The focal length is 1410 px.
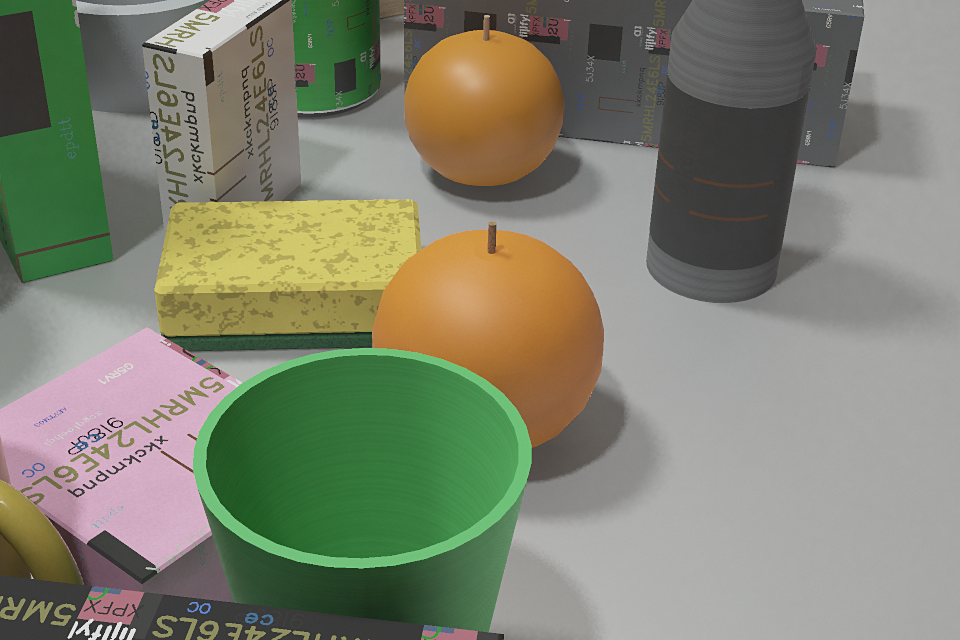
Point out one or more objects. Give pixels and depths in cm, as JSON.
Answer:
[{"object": "sponge", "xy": [280, 272], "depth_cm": 49.5}]

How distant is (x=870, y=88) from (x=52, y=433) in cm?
44.9

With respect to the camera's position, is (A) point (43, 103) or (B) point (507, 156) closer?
(A) point (43, 103)

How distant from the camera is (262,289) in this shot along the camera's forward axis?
0.488 metres

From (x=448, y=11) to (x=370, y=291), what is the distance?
7.08 inches

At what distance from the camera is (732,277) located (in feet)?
1.735

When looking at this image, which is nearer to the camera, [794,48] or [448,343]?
[448,343]

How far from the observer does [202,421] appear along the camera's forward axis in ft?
1.377

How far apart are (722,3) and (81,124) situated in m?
0.233

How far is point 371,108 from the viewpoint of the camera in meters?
0.661

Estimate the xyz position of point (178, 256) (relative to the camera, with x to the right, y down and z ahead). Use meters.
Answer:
(-0.107, -0.023, 0.501)

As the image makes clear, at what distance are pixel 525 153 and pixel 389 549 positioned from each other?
0.764ft

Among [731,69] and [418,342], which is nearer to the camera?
[418,342]

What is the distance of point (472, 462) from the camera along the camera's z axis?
0.361 m

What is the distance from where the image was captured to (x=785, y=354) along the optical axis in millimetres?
509

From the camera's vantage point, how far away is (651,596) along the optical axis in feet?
1.343

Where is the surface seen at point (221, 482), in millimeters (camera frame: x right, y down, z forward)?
(-62, 39, 339)

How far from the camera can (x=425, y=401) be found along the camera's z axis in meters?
0.364
